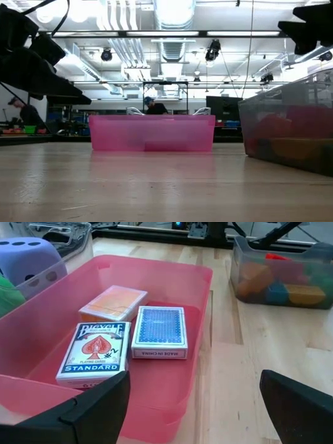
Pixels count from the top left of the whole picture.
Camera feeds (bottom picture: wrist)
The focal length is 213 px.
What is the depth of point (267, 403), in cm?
10.0
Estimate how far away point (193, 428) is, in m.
0.195
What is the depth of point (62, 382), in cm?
20.8
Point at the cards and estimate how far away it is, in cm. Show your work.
Location: (157, 331)
Edges: (134, 332), (186, 333)
Span in the image = √((186 - 134)² + (333 - 332)²) = 52 px
True span ≈ 6.5 cm
Distance from the camera = focal length · true span / span in the image = 213 · 6.5 / 52 = 26.6 cm
